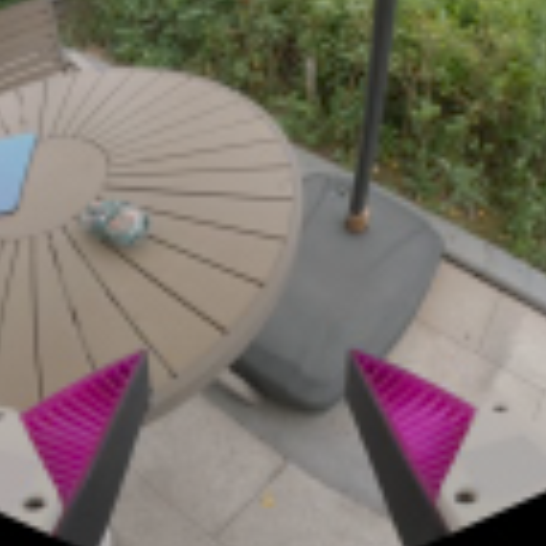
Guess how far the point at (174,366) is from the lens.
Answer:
41.1 centimeters.
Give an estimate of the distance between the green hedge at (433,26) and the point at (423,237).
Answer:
They're about 80.8 centimeters apart.
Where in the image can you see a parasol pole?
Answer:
(385,2)
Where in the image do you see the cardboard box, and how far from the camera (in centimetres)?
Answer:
I can't find the cardboard box in this picture.
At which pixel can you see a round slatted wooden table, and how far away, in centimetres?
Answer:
(50,265), 47.4 centimeters
